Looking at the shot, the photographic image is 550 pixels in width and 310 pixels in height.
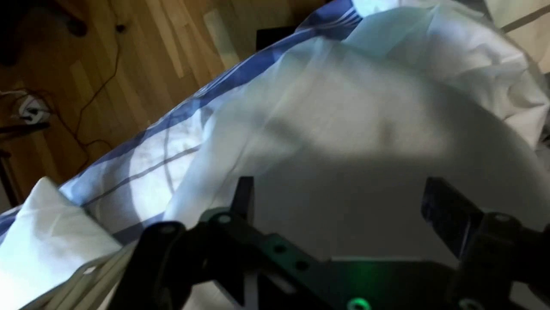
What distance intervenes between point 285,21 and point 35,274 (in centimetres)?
103.5

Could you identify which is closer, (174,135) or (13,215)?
(174,135)

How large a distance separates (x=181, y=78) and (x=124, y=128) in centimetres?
34.2

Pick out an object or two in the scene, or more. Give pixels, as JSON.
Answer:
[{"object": "white cloth", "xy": [365, 108]}]

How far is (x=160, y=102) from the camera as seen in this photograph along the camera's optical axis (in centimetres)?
131.0

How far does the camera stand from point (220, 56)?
4.049ft

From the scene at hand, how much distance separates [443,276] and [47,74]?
5.800 feet

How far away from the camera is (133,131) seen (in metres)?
1.347

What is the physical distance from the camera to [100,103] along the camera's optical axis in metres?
1.375

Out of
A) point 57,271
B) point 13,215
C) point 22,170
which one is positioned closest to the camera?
point 57,271

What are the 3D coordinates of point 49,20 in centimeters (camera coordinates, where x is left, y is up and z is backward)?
(101.0, 60.1, -139.7)

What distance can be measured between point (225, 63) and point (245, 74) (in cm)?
73.4

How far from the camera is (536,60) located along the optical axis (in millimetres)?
371

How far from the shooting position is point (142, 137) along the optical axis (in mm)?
622

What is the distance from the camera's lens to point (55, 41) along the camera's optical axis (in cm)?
140.0

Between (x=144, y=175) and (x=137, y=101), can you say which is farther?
(x=137, y=101)

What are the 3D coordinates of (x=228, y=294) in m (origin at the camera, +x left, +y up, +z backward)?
(0.017, -0.048, -0.110)

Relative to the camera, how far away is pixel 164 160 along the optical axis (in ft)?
1.788
